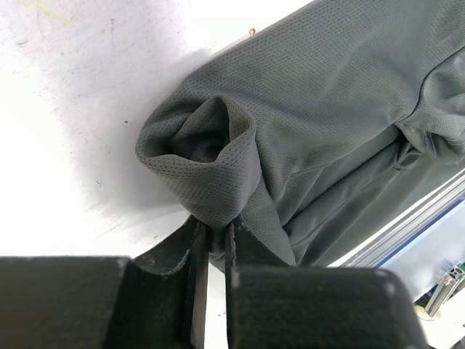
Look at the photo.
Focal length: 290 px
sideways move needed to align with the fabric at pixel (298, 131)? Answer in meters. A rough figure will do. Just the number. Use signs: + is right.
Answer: +0.04
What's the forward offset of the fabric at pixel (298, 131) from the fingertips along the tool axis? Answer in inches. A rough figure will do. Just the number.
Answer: 1
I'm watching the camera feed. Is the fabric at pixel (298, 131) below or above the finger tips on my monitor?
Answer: above
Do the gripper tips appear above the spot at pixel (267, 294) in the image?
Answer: yes
